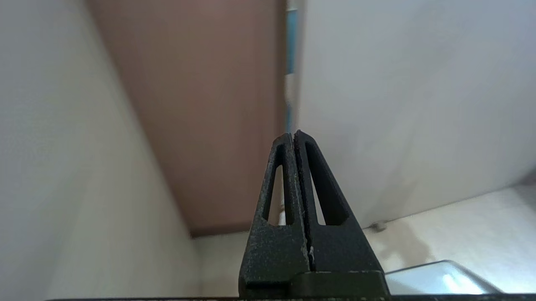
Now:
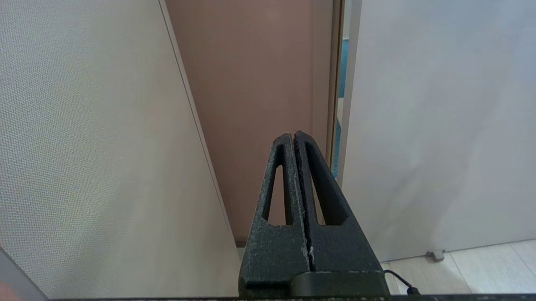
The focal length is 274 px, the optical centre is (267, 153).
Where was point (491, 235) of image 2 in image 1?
[424, 202]
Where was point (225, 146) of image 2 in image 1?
[170, 139]
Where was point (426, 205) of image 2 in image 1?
[371, 184]
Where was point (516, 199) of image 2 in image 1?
[444, 170]
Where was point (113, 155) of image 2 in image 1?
[24, 195]
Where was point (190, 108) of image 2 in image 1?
[124, 106]
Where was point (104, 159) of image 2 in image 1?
[10, 203]
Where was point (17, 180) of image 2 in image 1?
out of view
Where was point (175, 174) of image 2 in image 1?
[112, 189]
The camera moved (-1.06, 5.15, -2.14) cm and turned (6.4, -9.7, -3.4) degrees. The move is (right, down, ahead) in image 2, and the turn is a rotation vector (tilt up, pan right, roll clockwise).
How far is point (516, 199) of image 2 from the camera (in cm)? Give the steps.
In image 1: (444, 170)
Lens distortion: small
Without the rotation = (444, 170) rotated by (-6.4, 9.7, 3.4) degrees = (520, 220)
Parallax in y = 220 - 199 = 21 px
Pixels from centre = 220 - 153 = 67 px
Depth = (focal length * move down - pixels from centre * move ahead) / parallax = (274 * 5.15 - 67 * (-2.14)) / 21 = (1411.1 - (-143.38)) / 21 = 1554.48 / 21 = 74.0 cm
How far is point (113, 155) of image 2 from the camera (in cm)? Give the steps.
In image 1: (24, 195)
Lens distortion: small
Without the rotation = (24, 195) rotated by (-6.4, 9.7, 3.4) degrees = (91, 208)
Parallax in y = 208 - 155 = 53 px
Pixels from centre = 208 - 153 = 55 px
Depth = (focal length * move down - pixels from centre * move ahead) / parallax = (274 * 5.15 - 55 * (-2.14)) / 53 = (1411.1 - (-117.7)) / 53 = 1528.8 / 53 = 28.8 cm
